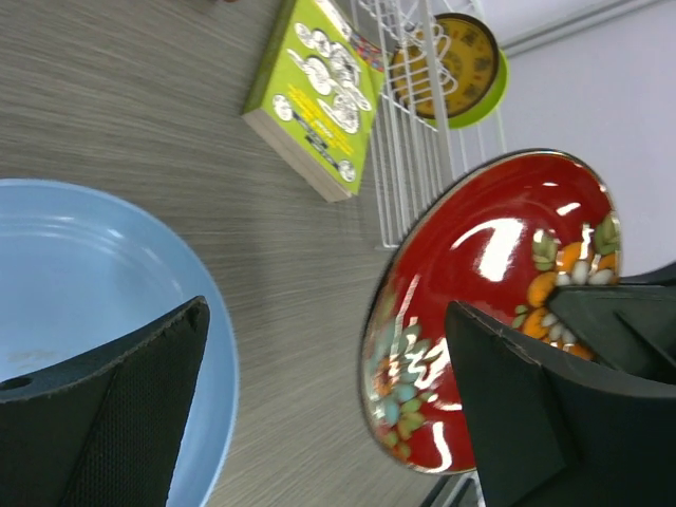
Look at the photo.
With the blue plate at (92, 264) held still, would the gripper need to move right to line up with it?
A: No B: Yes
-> A
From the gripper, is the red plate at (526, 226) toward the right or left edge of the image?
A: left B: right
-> B
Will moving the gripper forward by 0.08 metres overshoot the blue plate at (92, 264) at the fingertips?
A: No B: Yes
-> B
